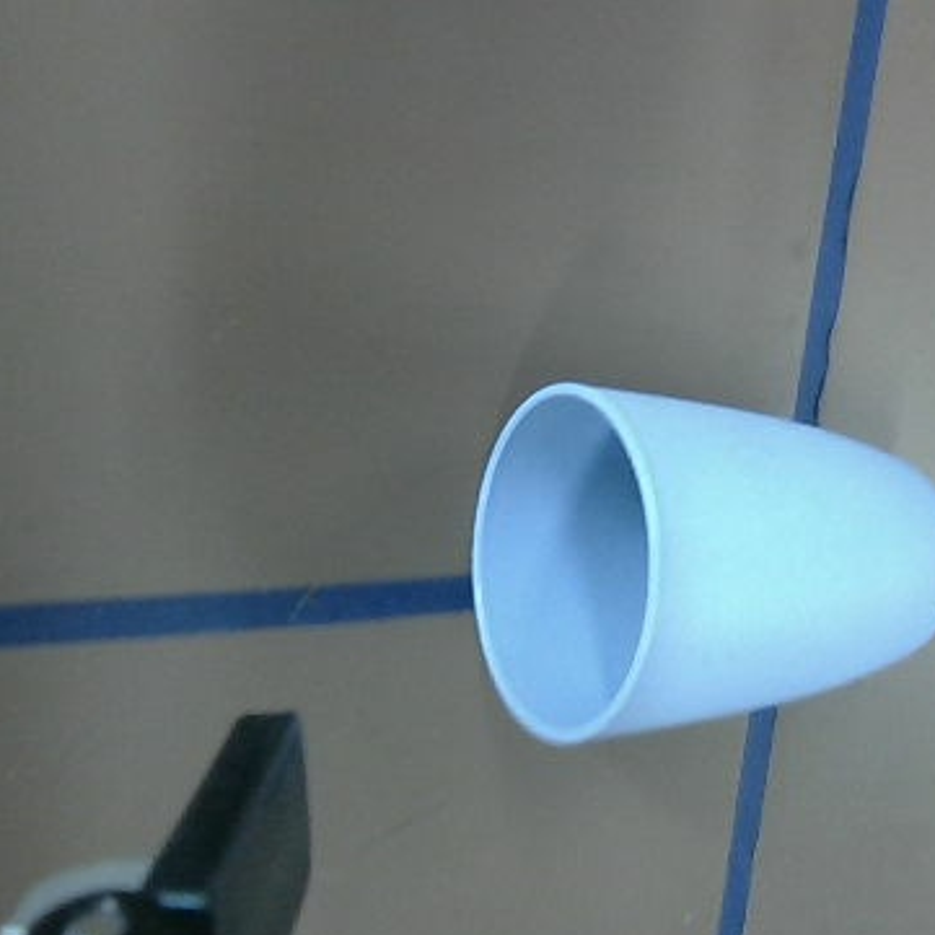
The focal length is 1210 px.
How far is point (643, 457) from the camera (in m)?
0.241
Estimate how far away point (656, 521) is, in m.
0.237
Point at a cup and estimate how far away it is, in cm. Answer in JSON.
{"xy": [687, 563], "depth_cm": 24.0}
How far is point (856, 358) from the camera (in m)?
0.345
